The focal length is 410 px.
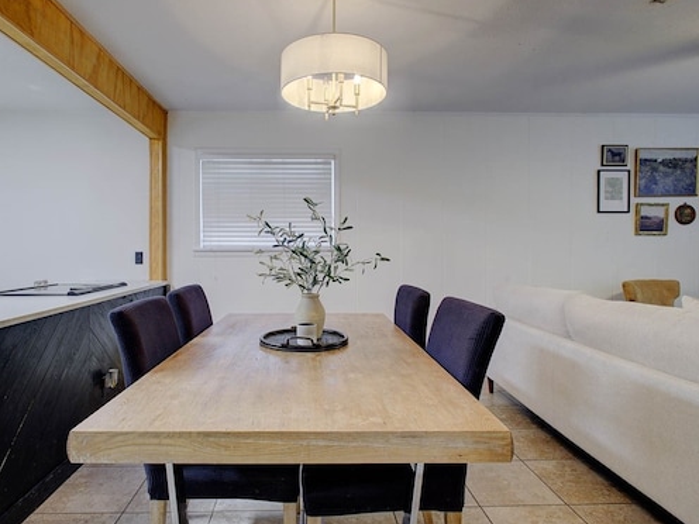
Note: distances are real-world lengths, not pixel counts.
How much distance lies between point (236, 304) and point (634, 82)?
3633 millimetres

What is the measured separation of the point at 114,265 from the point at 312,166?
1.97 meters

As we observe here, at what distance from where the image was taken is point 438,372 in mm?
1387

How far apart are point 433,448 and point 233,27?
2332 mm

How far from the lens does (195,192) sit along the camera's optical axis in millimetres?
3620

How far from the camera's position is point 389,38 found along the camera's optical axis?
96.7 inches

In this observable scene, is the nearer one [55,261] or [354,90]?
[354,90]

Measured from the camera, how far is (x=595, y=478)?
223 cm

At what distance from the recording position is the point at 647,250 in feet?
13.5

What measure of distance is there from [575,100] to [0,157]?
493 cm

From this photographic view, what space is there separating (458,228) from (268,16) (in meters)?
2.46

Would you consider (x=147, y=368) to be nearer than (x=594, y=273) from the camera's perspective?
Yes

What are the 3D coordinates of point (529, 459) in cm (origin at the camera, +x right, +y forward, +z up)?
(99, 239, -110)

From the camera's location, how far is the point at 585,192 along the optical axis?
160 inches

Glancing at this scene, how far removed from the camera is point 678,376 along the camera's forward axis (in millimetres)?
1736

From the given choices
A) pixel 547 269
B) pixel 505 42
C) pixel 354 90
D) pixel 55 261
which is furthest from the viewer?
pixel 547 269

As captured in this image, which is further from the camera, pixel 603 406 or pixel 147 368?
pixel 603 406

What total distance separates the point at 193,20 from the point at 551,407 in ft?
9.69

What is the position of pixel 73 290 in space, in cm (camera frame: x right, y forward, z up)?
(-175, 248, -18)

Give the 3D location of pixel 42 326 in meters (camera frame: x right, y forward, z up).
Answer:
(-1.48, 1.88, -0.31)

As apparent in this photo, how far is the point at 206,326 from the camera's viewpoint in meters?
2.29

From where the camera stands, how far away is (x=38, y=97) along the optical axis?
3.09 m

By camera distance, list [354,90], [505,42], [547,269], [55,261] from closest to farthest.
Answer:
[354,90] < [505,42] < [55,261] < [547,269]
